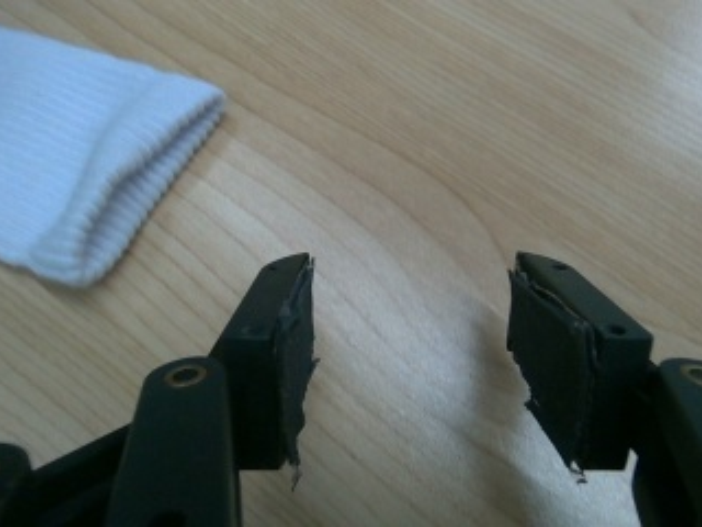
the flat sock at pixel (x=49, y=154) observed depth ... 143 millimetres
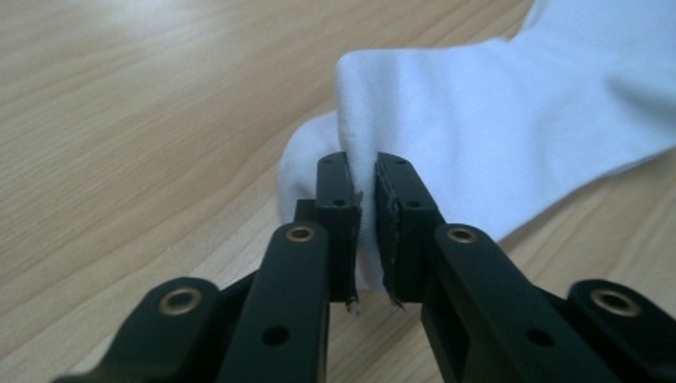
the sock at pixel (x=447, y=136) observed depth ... 148 millimetres
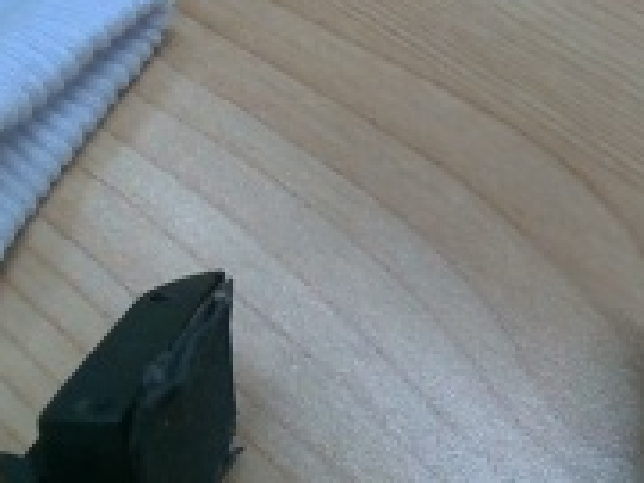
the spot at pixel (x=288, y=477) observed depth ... 106 millimetres
